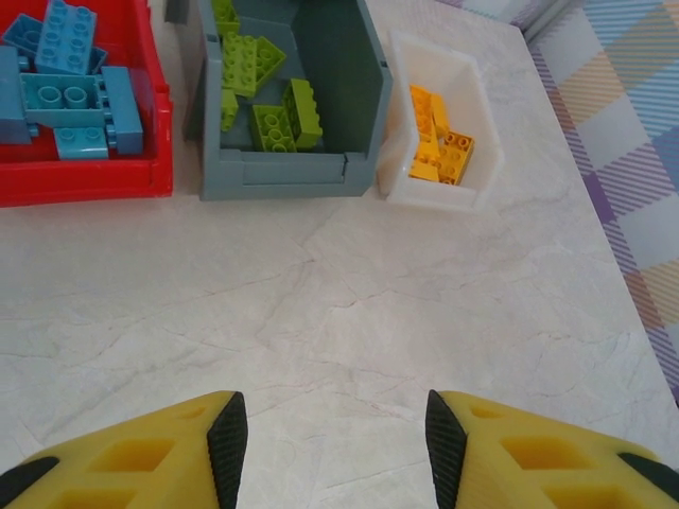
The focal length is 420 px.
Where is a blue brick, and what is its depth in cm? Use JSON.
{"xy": [65, 48], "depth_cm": 30.6}
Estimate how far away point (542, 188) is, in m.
0.582
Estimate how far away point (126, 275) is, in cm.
31.1
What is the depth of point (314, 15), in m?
0.441
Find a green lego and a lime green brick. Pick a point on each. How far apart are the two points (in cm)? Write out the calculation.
Green lego: pixel (298, 98), depth ≈ 40.2 cm
Lime green brick: pixel (239, 52), depth ≈ 39.1 cm
Difference in the image plane ≈ 6.8 cm
Depth difference = 40.2 − 39.1 = 1.1 cm
Total distance = √(difference in the image plane² + depth difference²) = √(6.8² + 1.1²) = 6.9 cm
